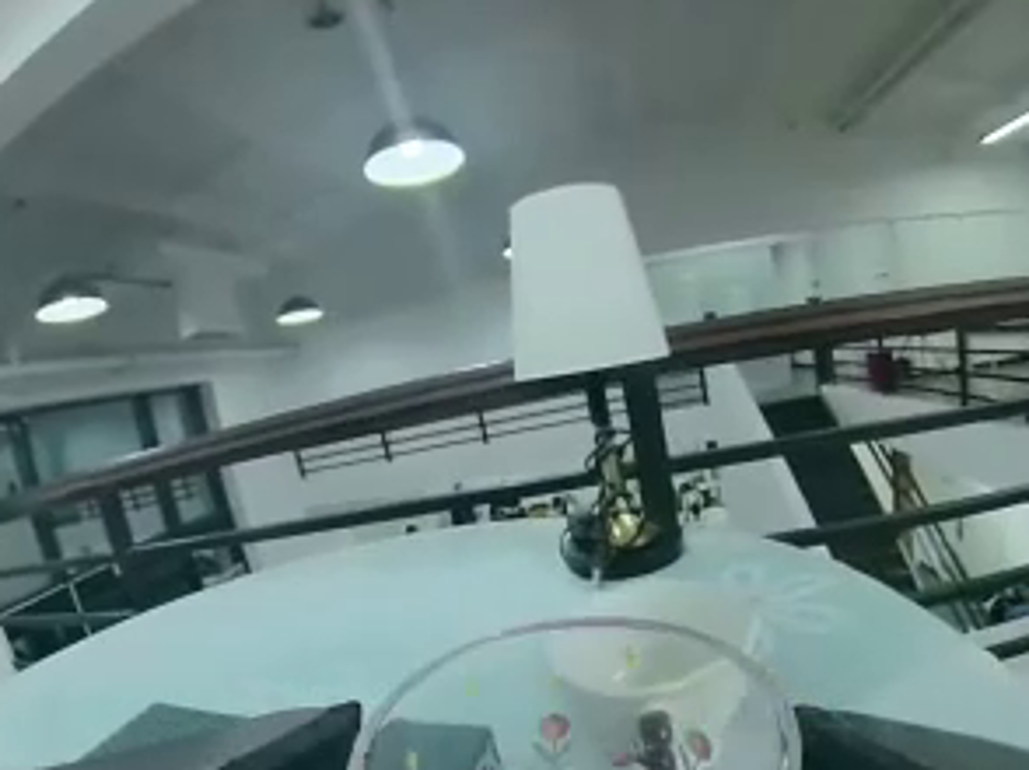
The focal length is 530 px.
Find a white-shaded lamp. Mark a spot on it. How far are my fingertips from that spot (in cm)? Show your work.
Where the fingertips would meet: at (539, 710), depth ≈ 10.7 cm
White-shaded lamp: at (582, 306), depth ≈ 47.3 cm
Ahead = object depth - fingertip depth = 47.3 - 10.7 = 36.6 cm
Right of the fingertips ≈ 1.6 cm
Down from the fingertips ≈ -19.6 cm
Total distance = √(ahead² + right² + down²) = √(36.6² + 1.6² + (-19.6)²) = 41.5 cm
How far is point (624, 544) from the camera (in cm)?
52.4
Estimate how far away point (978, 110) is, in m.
4.330
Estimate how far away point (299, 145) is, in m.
3.700
